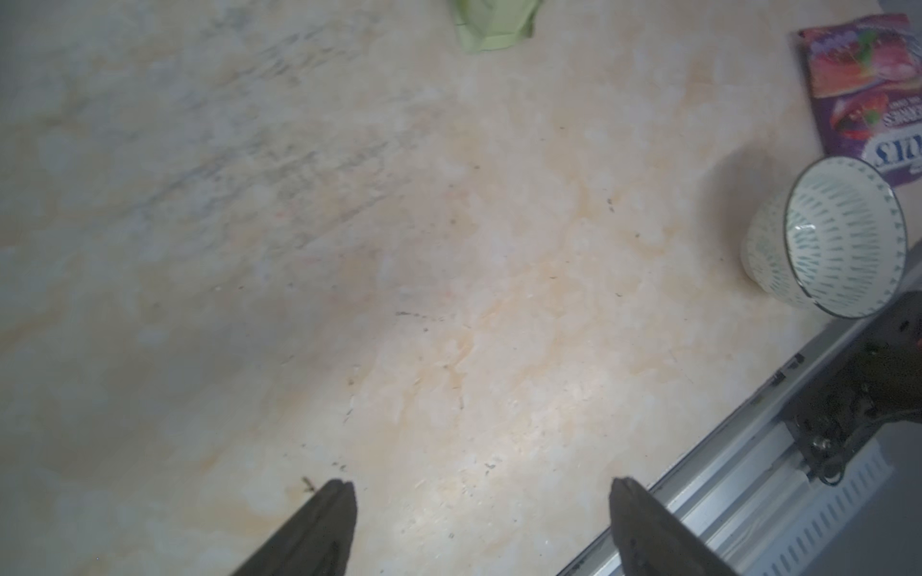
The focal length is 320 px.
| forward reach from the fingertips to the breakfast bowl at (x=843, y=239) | 20.2 cm. |
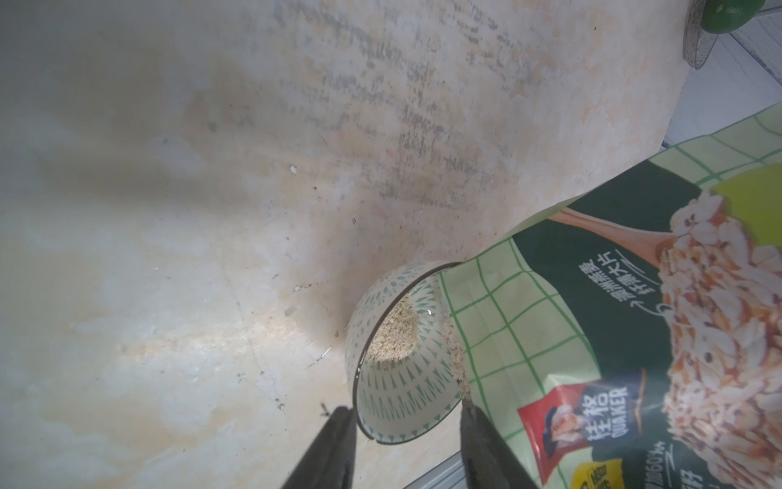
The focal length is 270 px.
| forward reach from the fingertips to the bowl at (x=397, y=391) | 7.6 cm. |
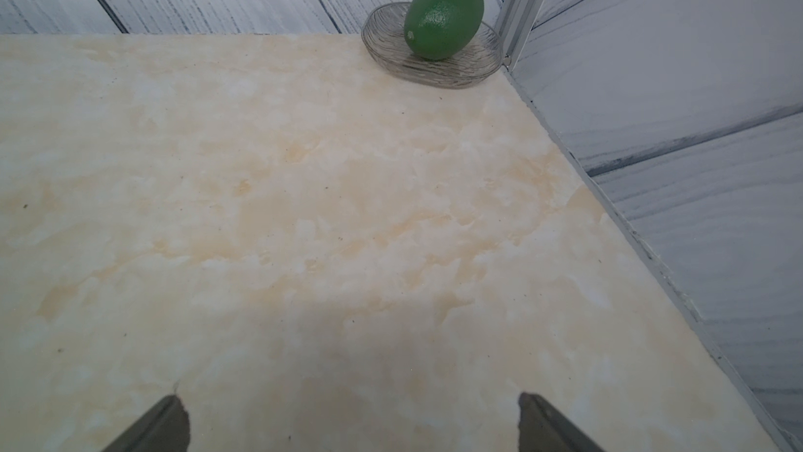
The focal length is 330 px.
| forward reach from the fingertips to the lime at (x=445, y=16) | 26.9 cm. |
